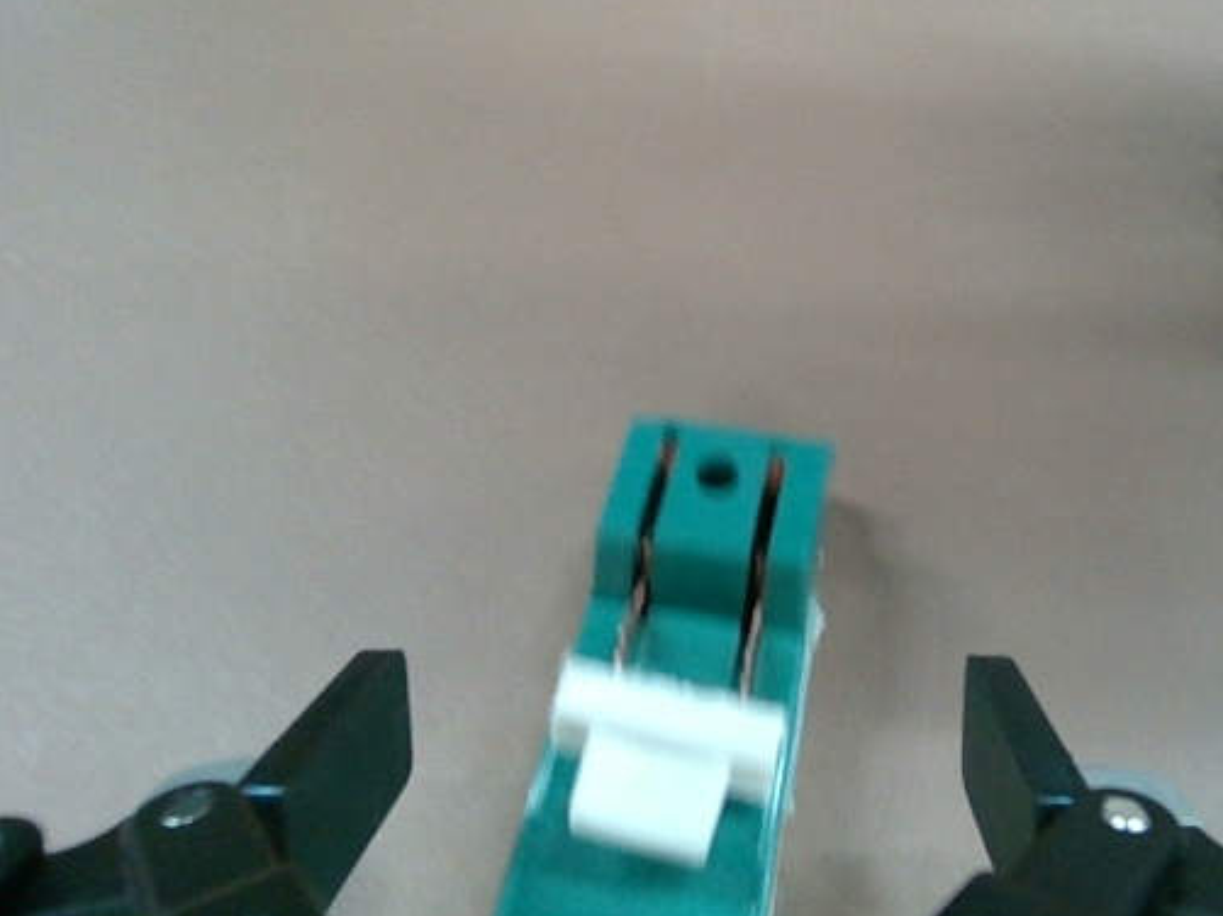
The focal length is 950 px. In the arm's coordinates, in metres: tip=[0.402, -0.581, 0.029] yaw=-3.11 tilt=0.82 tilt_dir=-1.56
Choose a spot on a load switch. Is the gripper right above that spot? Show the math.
Load switch: pixel (693, 710)
Going straight down, the gripper lands at: (686, 708)
Offset right in the image ≈ 0.001 m
Offset up in the image ≈ -0.003 m
Image right, in the arm's axes = (cos(yaw), sin(yaw)) = (cos(-3.11), sin(-3.11)) = (-1.000, -0.032)
Image up, in the arm's axes = (-sin(yaw), cos(yaw)) = (0.032, -1.000)
Move = offset right · image right + offset up · image up = 0.001 · (-1.000, -0.032) + (-0.003) · (0.032, -1.000) = (-0.001, 0.003) m
Goal = tip + move = (0.402, -0.581) + (-0.001, 0.003) = (0.401, -0.578) m
Distance to move = √((-0.001)² + 0.003²) = 0.003 m
Lined up (within 0.02 m)? 0.003 < 0.02, so yes
